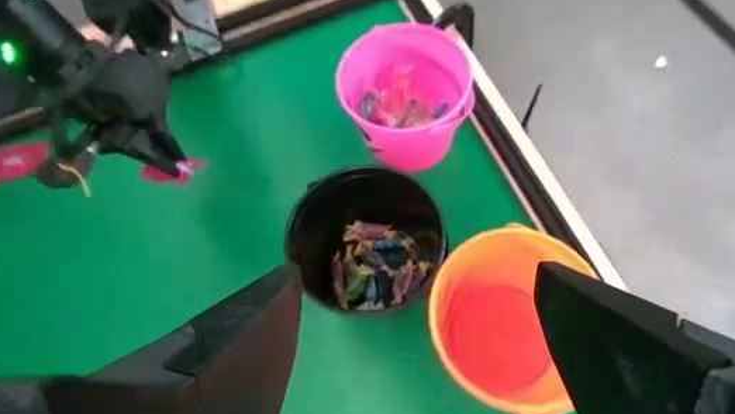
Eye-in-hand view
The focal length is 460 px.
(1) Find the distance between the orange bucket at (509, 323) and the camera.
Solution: 47.4 centimetres
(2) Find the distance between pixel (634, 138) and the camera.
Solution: 150.7 centimetres
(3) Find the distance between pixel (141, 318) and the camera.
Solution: 53.1 centimetres
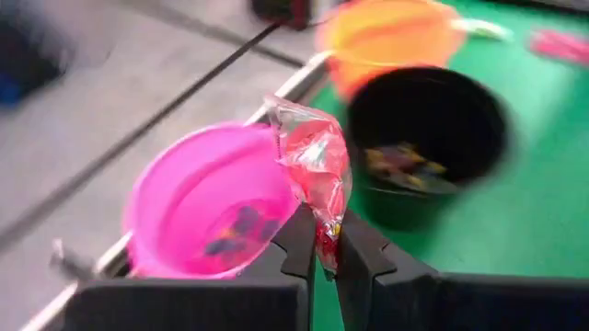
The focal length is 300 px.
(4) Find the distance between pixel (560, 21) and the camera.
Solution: 48.1 centimetres
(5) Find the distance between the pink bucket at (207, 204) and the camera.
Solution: 32.6 centimetres
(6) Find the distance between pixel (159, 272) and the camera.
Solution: 21.2 centimetres
